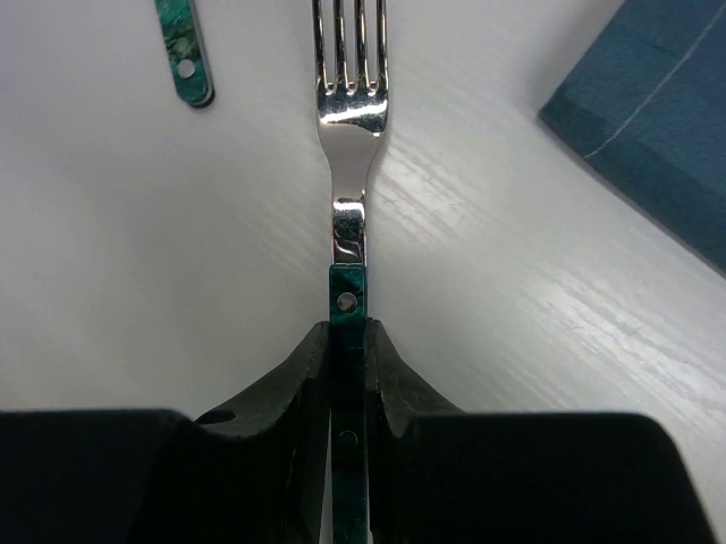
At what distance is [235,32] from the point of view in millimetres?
158

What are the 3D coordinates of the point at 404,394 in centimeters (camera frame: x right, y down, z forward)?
(0.8, 2.3, 8.7)

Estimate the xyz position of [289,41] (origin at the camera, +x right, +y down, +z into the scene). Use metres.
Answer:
(-0.026, -0.082, 0.156)

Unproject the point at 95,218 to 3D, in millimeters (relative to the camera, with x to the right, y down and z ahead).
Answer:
(-100, -21, 165)

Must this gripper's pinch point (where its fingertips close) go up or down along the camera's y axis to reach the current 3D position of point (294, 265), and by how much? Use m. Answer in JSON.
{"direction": "up", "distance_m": 0.023}

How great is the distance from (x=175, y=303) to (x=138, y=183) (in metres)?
0.046

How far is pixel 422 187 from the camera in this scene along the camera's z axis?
0.504ft

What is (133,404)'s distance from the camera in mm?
166

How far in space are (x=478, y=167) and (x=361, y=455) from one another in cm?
10.1

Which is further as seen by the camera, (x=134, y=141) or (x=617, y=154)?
(x=134, y=141)

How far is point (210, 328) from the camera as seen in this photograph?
0.533 ft

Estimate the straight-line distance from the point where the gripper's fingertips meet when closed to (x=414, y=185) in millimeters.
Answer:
55

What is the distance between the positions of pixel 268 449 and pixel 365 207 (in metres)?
0.114

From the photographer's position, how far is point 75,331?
167 mm

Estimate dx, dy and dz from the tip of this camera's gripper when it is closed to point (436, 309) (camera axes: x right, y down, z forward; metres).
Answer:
(0.030, -0.007, 0.006)

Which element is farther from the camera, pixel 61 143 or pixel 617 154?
pixel 61 143

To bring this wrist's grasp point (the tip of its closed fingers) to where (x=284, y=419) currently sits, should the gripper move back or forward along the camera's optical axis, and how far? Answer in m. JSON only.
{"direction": "back", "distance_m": 0.076}

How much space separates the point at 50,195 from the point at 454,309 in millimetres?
155

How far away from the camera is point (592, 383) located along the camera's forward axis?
0.495 feet

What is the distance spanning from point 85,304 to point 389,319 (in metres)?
0.114

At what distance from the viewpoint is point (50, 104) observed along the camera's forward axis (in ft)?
0.542

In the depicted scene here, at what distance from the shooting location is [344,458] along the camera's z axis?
13.5 cm

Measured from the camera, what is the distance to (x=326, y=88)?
0.486ft

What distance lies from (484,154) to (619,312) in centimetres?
7.0

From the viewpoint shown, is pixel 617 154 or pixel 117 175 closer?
pixel 617 154
